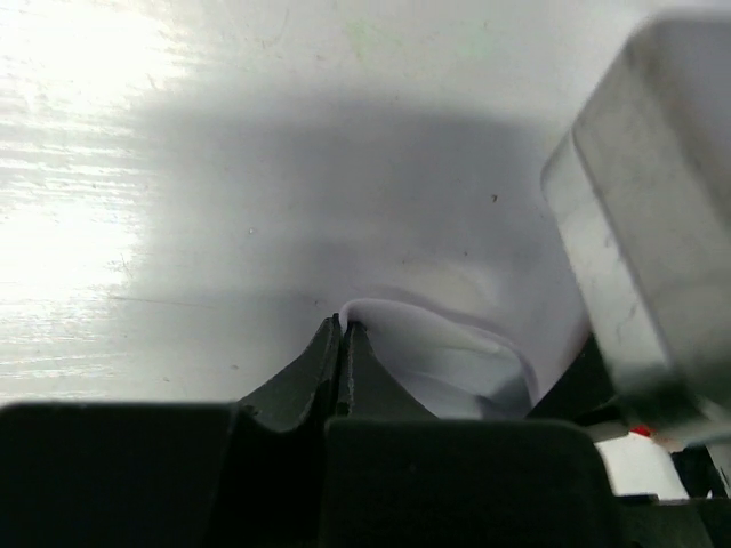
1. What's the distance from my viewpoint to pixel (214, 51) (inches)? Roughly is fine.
Approx. 5 in.
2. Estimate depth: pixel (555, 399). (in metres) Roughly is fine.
Approx. 0.14 m.
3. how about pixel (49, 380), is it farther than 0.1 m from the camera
Yes.
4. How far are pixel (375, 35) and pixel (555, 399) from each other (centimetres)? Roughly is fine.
Approx. 12 cm.
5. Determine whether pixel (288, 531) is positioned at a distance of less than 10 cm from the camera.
Yes.
